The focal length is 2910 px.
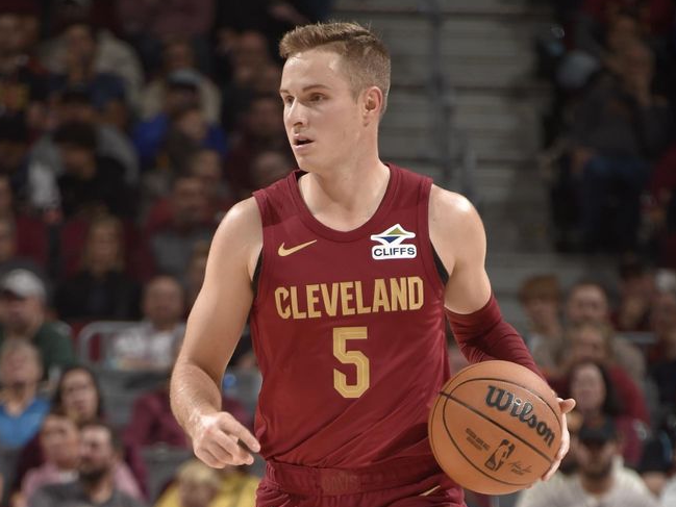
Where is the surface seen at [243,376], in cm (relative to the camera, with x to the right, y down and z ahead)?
(-56, 72, 1707)

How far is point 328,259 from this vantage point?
8.04 metres

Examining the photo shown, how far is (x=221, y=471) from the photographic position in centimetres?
1595

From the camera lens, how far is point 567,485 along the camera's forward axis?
1561cm

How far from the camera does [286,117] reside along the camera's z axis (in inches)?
320

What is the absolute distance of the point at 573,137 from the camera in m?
21.6

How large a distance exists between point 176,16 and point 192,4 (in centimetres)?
16

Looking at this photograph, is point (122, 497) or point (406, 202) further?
point (122, 497)

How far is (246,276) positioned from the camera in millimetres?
8097

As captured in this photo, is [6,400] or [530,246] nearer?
[6,400]

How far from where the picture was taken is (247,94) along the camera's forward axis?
21.4 meters

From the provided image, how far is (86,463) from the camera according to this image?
50.8ft

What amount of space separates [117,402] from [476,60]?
7.03 meters

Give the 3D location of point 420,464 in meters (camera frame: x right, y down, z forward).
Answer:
(0.23, 0.58, 8.00)

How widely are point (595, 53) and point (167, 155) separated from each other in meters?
3.92

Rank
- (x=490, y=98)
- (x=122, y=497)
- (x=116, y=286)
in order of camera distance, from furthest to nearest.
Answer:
(x=490, y=98), (x=116, y=286), (x=122, y=497)

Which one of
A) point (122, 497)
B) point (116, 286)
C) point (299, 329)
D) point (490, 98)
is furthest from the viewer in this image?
point (490, 98)

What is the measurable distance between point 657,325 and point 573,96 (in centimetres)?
387

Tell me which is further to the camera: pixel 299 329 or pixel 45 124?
pixel 45 124

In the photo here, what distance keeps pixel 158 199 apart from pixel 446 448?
12605 mm

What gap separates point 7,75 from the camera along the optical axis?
21674mm

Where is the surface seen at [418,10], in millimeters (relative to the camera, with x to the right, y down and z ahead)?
(642, -1942, 23264)

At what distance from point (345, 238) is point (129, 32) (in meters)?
14.6
